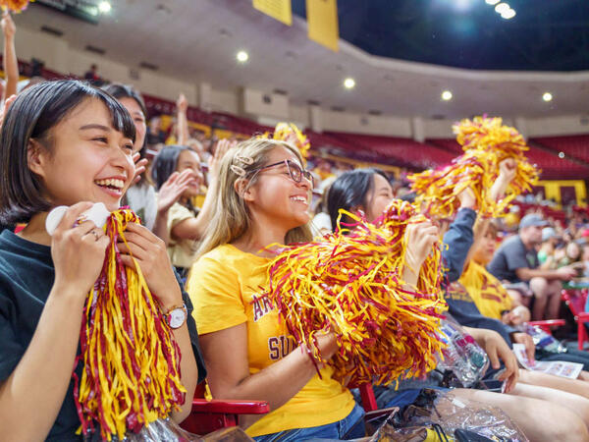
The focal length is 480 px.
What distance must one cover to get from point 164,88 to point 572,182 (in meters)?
13.6

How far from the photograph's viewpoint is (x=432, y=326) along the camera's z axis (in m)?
1.20

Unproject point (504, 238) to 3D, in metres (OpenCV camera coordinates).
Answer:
(3.34, 0.27, 7.63)

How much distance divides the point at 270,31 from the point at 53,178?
956cm

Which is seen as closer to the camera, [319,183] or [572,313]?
[572,313]

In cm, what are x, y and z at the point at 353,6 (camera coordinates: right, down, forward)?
(101, -365, 816)

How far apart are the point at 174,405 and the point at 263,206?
2.52 ft

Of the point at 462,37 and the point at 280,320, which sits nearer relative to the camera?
the point at 280,320

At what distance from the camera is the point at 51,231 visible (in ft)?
2.62

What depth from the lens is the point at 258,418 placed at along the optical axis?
1.23 meters

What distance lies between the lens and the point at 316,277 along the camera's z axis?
1.28m

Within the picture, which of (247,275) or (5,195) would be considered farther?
(247,275)

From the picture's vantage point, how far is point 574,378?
1.98 m

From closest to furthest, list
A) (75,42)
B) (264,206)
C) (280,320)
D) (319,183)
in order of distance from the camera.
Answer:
(280,320)
(264,206)
(319,183)
(75,42)

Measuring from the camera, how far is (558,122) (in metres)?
15.8

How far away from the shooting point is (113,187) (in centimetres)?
99

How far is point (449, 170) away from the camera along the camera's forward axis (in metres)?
2.11

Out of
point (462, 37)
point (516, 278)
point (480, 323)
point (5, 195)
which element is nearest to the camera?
point (5, 195)

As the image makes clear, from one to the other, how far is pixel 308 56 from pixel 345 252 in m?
10.3

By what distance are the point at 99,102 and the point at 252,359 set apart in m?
0.74

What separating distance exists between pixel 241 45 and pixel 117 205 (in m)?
9.93

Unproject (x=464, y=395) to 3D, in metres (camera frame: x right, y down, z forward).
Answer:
(0.56, 0.58, 1.58)

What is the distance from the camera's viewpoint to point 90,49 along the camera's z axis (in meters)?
10.2
